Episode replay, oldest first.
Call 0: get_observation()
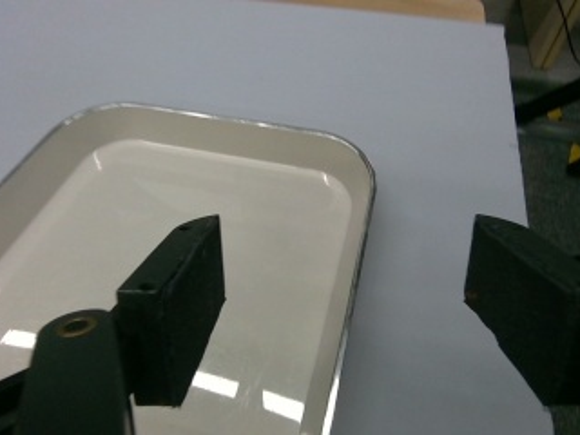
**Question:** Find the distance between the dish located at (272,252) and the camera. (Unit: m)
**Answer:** 0.160

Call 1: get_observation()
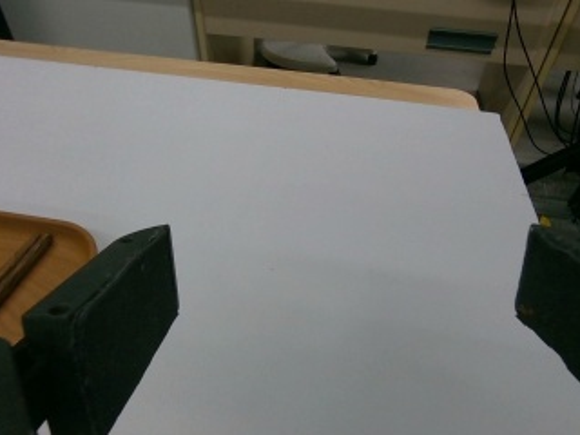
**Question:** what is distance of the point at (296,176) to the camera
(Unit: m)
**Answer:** 0.271

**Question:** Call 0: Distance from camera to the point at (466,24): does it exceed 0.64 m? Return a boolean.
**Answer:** false

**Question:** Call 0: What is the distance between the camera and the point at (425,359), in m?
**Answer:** 0.131

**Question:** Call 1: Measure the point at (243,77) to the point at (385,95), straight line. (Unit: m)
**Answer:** 0.160

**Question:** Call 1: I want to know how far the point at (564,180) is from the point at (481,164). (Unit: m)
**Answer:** 1.282

